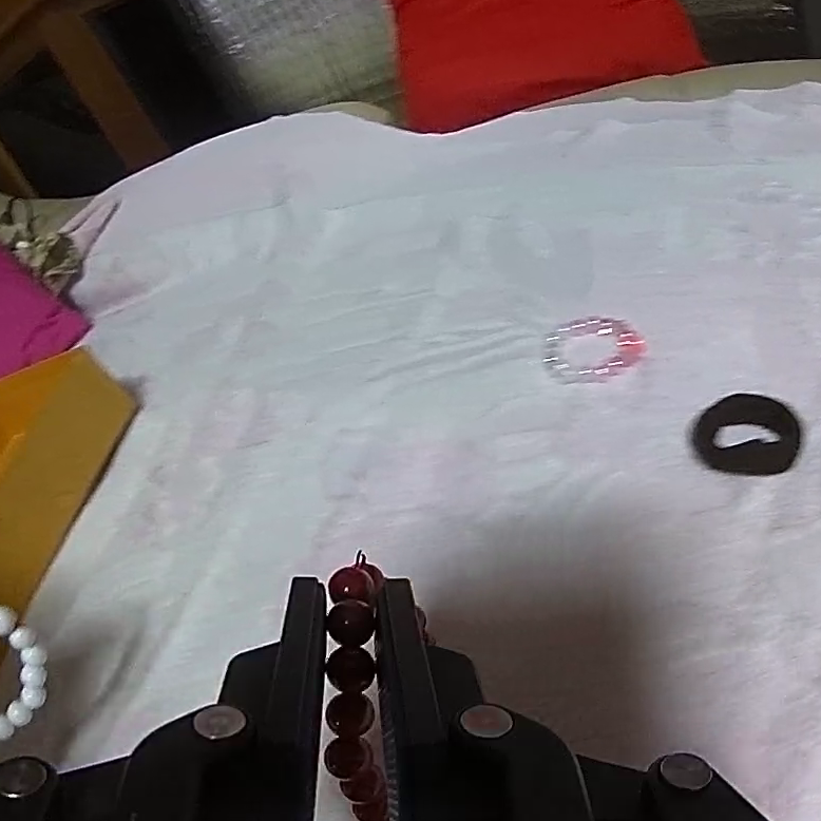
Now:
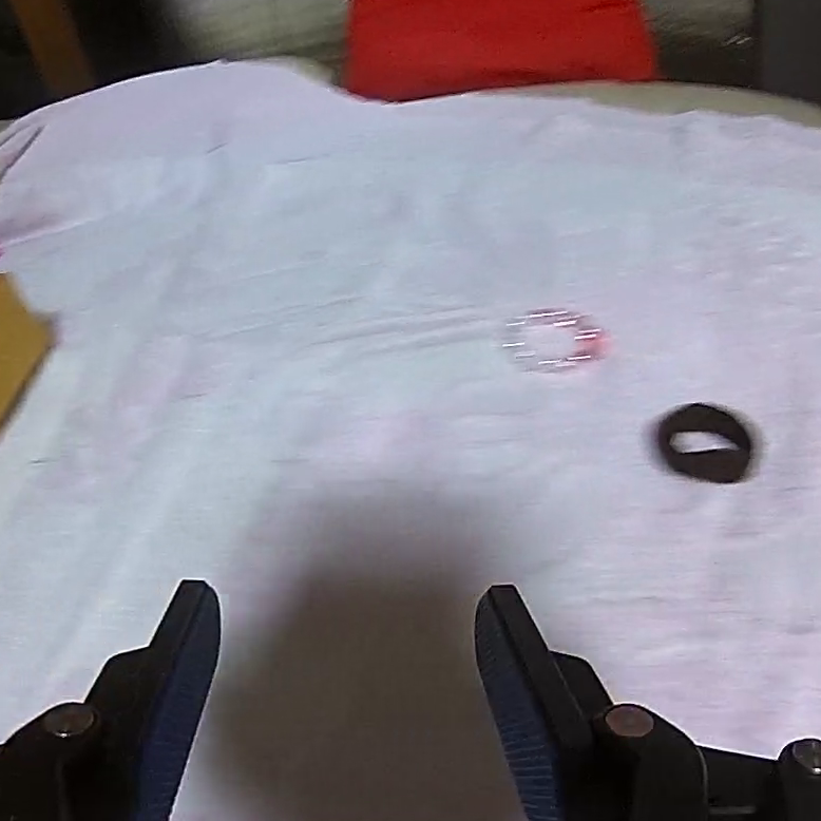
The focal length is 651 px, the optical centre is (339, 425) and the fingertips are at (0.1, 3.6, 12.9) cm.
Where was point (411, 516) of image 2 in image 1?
[454, 538]
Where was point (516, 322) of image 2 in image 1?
[556, 335]
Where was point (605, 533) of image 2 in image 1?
[641, 539]
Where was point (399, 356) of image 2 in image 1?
[445, 383]
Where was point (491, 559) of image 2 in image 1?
[530, 574]
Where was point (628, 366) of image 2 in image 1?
[666, 366]
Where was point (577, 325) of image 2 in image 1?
[615, 331]
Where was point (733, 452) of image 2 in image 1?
[774, 442]
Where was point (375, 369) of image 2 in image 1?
[422, 399]
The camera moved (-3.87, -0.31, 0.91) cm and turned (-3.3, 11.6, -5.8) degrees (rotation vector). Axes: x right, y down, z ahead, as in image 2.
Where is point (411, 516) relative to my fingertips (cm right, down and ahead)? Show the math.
Same point in image 1: (454, 538)
Lens distortion: small
With the camera's turn undone = (454, 538) rotated by (3.3, -11.6, 5.8) degrees = (311, 503)
Parallax in x = 311 - 411 = -100 px
Pixels from centre = 311 - 339 = -28 px
Depth = (focal length * move right - pixels from centre * move ahead) / parallax = (651 * (-3.87) - (-28) * 0.91) / (-100) = (-2519.37 - (-25.48)) / (-100) = -2493.89 / (-100) = 24.9 cm
Right of the camera = (x - centre x) * depth / focal length = (411 - 339) * 24.9 / 651 = 2.8 cm
Down from the camera = (y - centre y) * depth / focal length = (516 - 425) * 24.9 / 651 = 3.5 cm
From the fingertips = (right, down, depth) - fingertips = (2.8, 3.5, 24.9) - (0.1, 3.6, 12.9) = (2.7, -0.1, 12.0) cm
Is that point where the fingertips would close? no
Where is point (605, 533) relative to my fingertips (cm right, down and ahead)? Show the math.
Same point in image 1: (641, 539)
Lens distortion: significant, but it mostly cancels in the depth
With the camera's turn undone = (641, 539) rotated by (3.3, -11.6, 5.8) degrees = (481, 516)
Parallax in x = 481 - 605 = -124 px
Pixels from centre = 481 - 339 = 142 px
Depth = (focal length * move right - pixels from centre * move ahead) / parallax = (651 * (-3.87) - 142 * 0.91) / (-124) = (-2519.37 - 129.22) / (-124) = -2648.59 / (-124) = 21.4 cm
Right of the camera ≈ 9.4 cm
Down from the camera ≈ 3.8 cm
From the fingertips = (right, down, depth) - fingertips = (9.4, 3.8, 21.4) - (0.1, 3.6, 12.9) = (9.3, 0.2, 8.5) cm
Is that point where the fingertips would close? no
